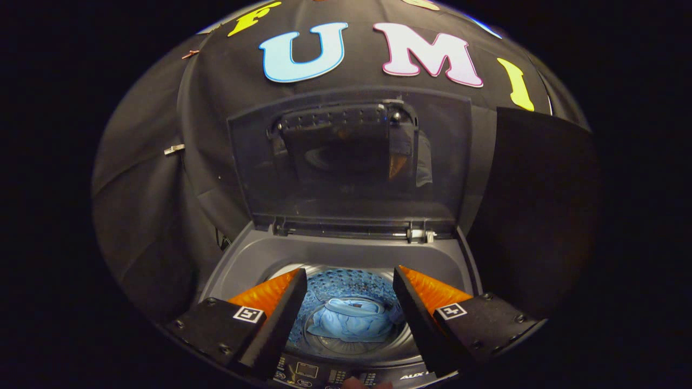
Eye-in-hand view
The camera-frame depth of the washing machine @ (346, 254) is 27.3 centimetres.
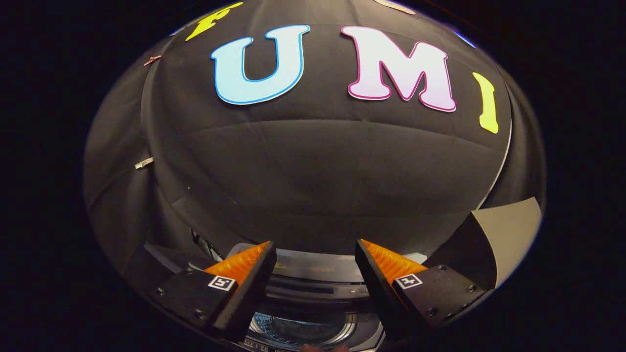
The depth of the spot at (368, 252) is 12.1 centimetres.
